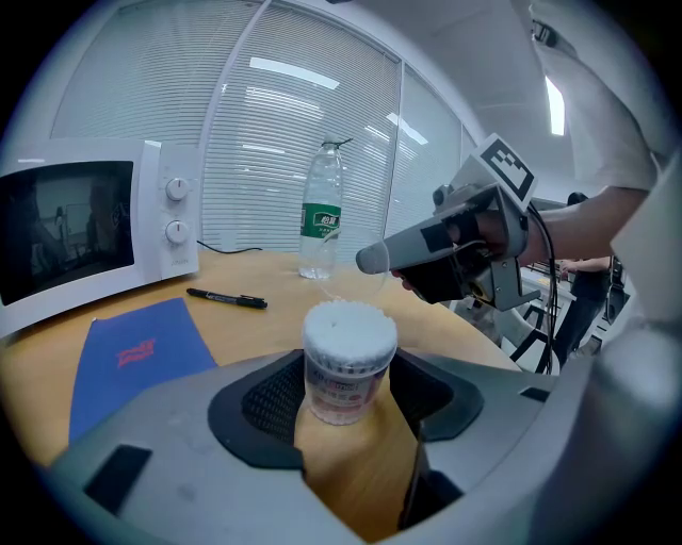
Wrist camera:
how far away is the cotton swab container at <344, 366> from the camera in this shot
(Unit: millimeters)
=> approx. 65 millimeters
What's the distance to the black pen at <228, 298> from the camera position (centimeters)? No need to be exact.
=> approx. 21 centimeters
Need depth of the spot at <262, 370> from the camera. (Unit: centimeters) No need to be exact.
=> approx. 6 centimeters
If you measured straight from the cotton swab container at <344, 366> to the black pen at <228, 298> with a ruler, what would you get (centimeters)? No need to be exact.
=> approx. 23 centimeters
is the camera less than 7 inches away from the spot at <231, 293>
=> no
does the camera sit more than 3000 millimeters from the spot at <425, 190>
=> no
